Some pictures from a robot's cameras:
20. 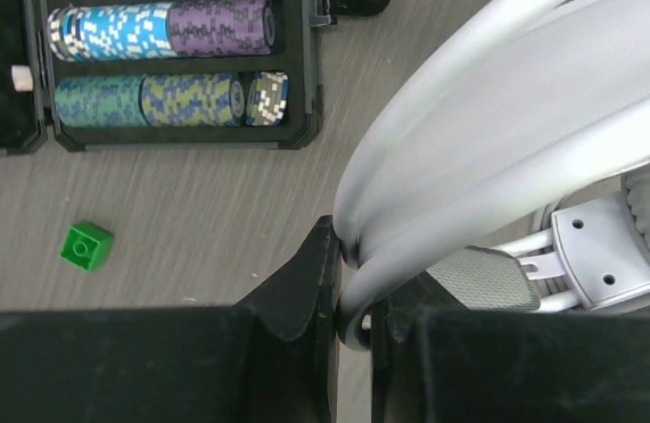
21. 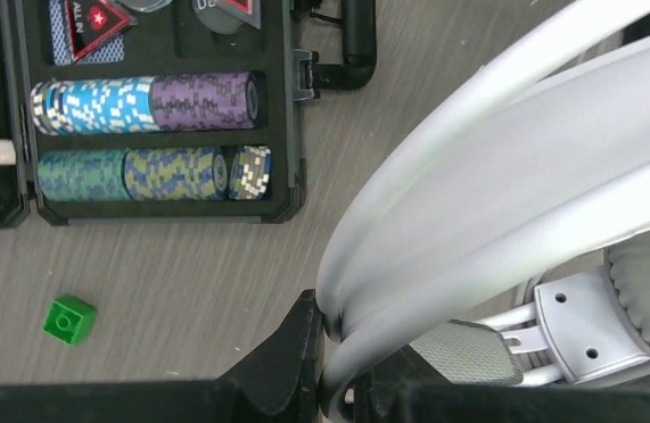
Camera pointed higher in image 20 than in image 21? no
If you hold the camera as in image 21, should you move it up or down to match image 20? down
